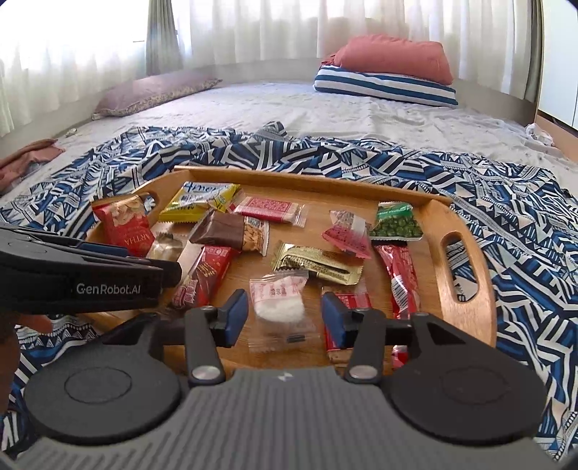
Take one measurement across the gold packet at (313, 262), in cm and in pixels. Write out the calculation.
Real size ≈ 7.8 cm
Endpoints: (273, 254), (361, 273)
Size in the image = √((361 − 273)² + (273 − 254)²) = 90 px
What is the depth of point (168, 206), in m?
0.282
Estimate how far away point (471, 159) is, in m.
0.451
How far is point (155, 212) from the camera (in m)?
0.289
